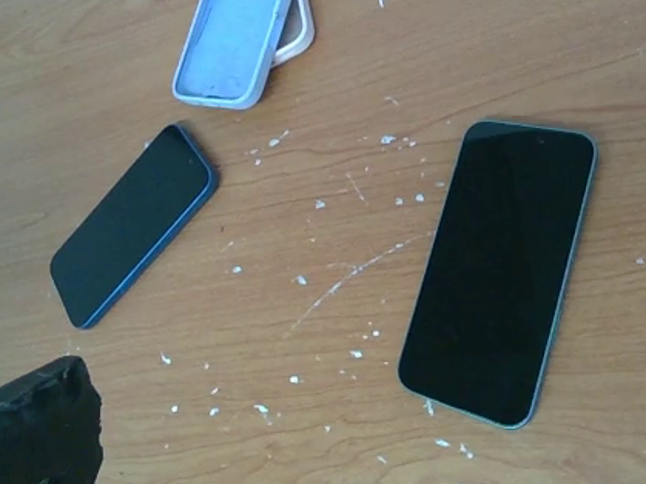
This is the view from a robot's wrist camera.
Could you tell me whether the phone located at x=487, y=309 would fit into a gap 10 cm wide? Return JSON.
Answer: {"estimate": true}
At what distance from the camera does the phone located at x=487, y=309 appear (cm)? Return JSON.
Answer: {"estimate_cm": 29.7}
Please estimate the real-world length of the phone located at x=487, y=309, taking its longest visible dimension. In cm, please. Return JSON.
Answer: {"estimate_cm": 14.7}
